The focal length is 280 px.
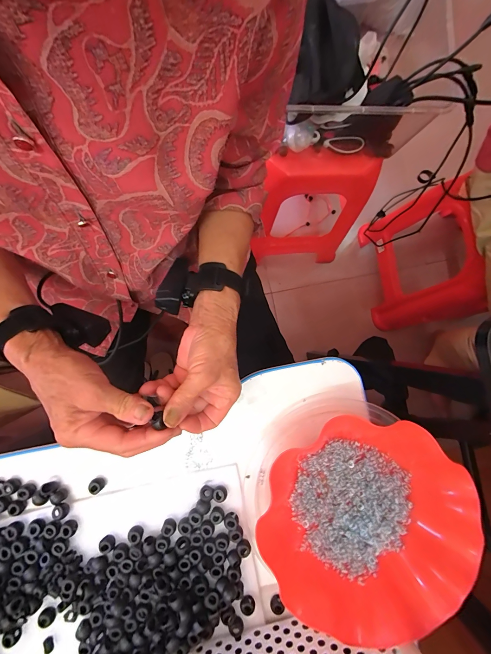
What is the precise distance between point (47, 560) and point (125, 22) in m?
0.491

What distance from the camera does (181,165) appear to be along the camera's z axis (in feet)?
0.742

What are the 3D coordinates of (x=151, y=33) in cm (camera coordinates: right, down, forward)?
(-5.2, -16.4, 15.4)

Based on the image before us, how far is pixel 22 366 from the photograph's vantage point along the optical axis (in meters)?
0.248

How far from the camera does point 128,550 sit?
1.066 ft

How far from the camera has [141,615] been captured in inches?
12.62

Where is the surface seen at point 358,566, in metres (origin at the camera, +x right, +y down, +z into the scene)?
(0.132, 0.278, 0.320)

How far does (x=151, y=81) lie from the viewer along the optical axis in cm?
17.3

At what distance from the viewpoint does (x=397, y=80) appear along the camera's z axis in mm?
498

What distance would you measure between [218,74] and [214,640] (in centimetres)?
54.4

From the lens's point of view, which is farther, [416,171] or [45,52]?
[416,171]

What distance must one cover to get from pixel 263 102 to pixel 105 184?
0.518ft

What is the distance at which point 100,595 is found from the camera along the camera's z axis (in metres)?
0.321

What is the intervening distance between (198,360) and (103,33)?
230 millimetres

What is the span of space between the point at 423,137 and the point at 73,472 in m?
1.200

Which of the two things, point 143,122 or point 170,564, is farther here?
point 170,564

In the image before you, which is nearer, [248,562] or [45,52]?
[45,52]

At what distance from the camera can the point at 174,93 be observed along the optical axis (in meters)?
0.185

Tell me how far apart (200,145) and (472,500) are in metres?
0.430

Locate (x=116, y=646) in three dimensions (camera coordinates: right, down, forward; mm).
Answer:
(-147, 365, 315)

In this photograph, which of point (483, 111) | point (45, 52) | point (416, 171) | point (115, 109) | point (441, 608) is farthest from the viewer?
point (416, 171)

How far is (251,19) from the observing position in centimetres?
15.7

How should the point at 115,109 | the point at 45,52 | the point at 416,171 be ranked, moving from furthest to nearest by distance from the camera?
the point at 416,171, the point at 115,109, the point at 45,52
